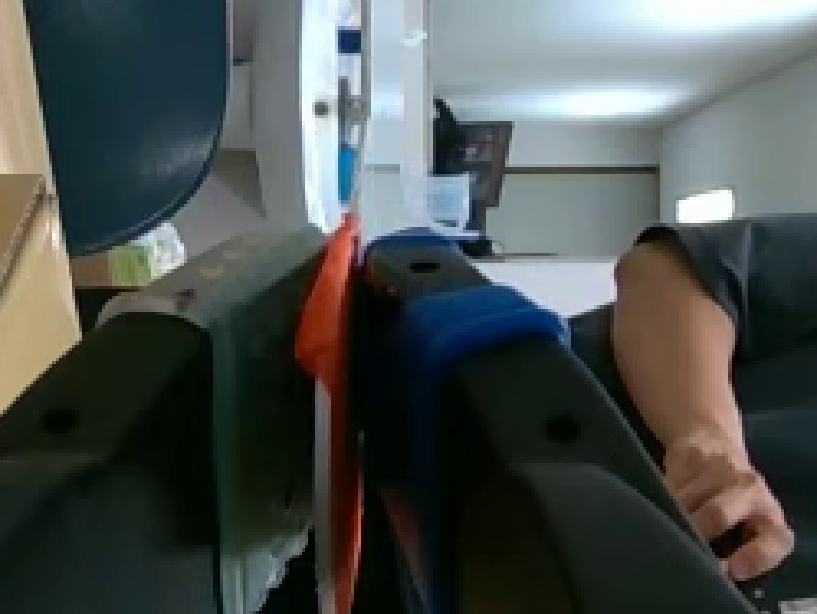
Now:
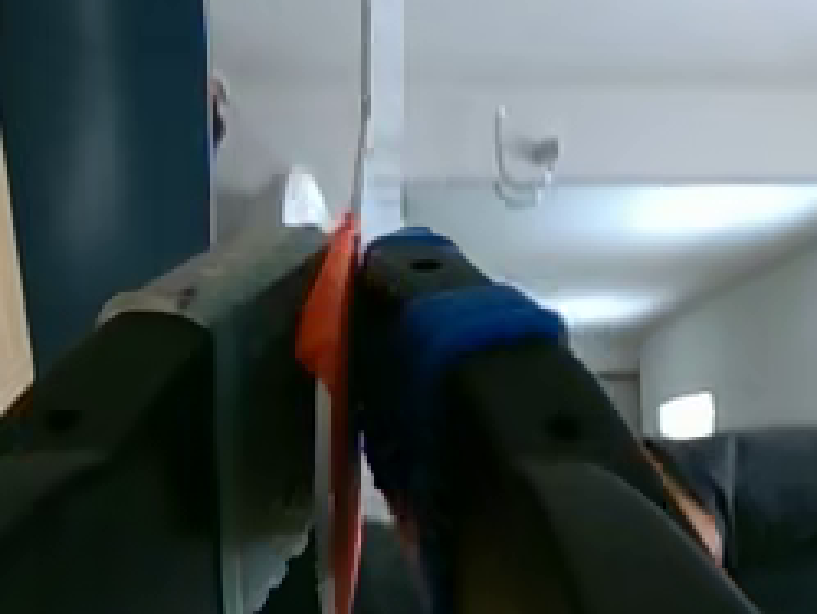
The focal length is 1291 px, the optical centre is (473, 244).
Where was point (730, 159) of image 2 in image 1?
out of view
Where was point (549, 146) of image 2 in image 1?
out of view
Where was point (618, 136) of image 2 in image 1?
out of view
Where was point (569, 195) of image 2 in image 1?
out of view
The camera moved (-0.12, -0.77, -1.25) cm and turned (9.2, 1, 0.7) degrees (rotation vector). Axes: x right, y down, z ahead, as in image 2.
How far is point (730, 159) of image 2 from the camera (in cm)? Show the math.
Same point in image 1: out of view, so can't triangulate
Depth ≈ 283.6 cm
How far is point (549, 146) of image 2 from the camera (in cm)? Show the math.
Same point in image 1: out of view, so can't triangulate
Depth ≈ 284.5 cm
